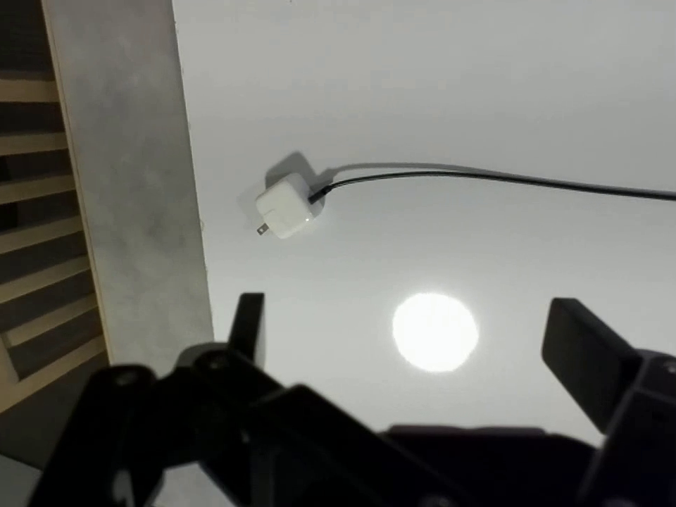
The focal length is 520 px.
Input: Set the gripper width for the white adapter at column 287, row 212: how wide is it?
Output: 4.6 centimetres
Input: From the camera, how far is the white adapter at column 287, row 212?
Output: 45.6 centimetres
